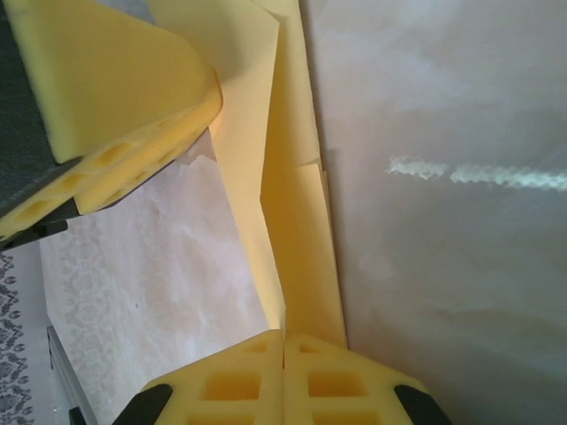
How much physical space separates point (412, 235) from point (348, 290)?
22mm

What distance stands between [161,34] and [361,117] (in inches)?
1.84

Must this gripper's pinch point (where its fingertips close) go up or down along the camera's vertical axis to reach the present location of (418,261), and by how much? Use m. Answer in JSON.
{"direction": "up", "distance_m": 0.026}

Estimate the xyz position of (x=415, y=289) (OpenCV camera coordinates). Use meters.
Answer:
(0.027, 0.015, 0.071)

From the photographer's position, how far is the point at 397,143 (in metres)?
0.071

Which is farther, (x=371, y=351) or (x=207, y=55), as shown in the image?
(x=207, y=55)

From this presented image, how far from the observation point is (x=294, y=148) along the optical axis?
86 mm

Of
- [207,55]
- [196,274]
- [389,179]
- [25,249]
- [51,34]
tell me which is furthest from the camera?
[25,249]

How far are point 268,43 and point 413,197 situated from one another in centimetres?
5.1

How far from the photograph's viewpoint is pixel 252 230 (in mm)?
102

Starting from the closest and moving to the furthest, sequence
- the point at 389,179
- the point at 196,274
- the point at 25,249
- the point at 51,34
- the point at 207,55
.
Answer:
the point at 51,34
the point at 389,179
the point at 207,55
the point at 196,274
the point at 25,249

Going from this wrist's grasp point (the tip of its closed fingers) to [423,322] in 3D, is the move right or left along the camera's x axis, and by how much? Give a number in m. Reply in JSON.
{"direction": "right", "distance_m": 0.028}

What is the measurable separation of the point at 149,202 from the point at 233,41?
0.103 metres

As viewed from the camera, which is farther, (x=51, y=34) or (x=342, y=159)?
(x=342, y=159)

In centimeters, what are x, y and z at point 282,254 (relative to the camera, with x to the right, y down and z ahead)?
(0.0, 1.0, 9.3)

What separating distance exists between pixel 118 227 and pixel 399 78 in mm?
195

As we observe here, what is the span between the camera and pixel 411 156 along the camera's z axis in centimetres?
6.9

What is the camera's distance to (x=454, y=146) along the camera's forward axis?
2.47 inches

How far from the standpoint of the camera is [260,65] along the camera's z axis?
0.289 ft

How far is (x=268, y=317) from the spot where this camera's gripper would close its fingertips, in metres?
0.013

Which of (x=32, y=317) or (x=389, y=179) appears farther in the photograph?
(x=32, y=317)

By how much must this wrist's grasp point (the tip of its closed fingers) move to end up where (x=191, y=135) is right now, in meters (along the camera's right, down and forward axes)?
(-0.029, -0.060, 0.014)

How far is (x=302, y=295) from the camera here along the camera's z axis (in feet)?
0.296

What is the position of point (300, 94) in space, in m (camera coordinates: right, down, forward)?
(0.004, -0.029, 0.083)

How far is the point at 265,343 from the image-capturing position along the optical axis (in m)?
0.081

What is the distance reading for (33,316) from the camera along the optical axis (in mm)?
536
